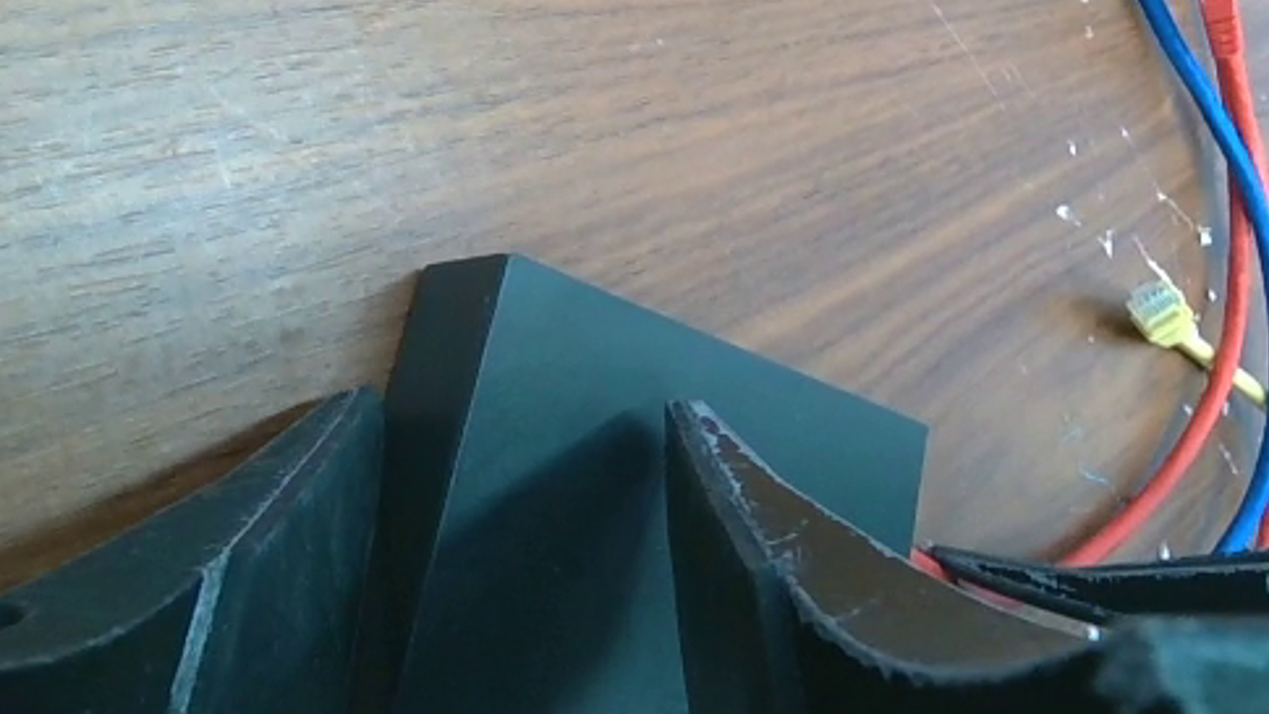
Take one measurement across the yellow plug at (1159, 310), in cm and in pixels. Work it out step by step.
Physical size ~ 2.1 cm
Edge pixels: (1146, 284), (1178, 347)
Size in the image = sqrt((1178 - 1146)**2 + (347 - 284)**2) = 71 px
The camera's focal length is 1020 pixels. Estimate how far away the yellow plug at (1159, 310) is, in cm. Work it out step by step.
Distance = focal length * physical size / size in the image = 1020 * 2.1 / 71 = 30.2 cm
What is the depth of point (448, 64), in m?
0.166
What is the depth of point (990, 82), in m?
0.261
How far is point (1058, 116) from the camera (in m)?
0.281
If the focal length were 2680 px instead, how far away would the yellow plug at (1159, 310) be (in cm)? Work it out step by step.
Distance = focal length * physical size / size in the image = 2680 * 2.1 / 71 = 79.3 cm
